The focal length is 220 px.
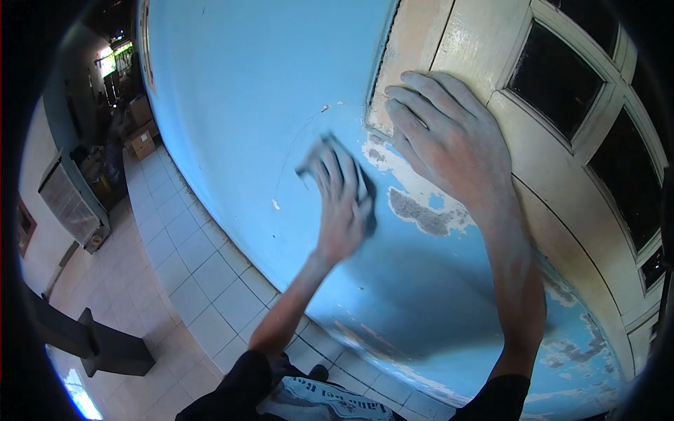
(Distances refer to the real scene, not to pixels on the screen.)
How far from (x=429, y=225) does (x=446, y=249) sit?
4.6 cm

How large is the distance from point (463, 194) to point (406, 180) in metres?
0.095

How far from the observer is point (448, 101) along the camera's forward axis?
133 mm

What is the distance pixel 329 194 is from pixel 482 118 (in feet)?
0.782

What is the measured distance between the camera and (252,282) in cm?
140.3

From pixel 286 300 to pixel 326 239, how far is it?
11.9cm

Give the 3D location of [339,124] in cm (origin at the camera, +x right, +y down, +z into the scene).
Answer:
(-1.2, -11.6, 25.9)

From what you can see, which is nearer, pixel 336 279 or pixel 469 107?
pixel 469 107

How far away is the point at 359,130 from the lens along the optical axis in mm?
247

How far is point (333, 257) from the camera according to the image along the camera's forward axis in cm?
32.2

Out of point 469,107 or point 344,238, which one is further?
point 344,238

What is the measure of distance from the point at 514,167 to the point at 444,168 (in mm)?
84

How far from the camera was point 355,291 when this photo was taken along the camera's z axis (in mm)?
558

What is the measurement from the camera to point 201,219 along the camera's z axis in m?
1.610

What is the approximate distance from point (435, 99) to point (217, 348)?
5.788ft

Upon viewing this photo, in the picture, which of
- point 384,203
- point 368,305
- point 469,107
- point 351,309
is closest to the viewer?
point 469,107

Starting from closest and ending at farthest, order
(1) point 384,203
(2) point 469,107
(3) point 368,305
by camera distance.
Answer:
1. (2) point 469,107
2. (1) point 384,203
3. (3) point 368,305

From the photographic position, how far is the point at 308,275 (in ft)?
1.064

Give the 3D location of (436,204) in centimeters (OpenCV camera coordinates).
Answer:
(10.4, -1.2, 24.3)

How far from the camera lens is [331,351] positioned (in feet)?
4.024

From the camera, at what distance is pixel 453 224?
0.241 metres

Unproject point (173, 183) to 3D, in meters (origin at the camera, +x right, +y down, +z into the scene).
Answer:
(-1.909, -0.345, 1.765)

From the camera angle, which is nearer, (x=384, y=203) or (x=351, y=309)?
(x=384, y=203)
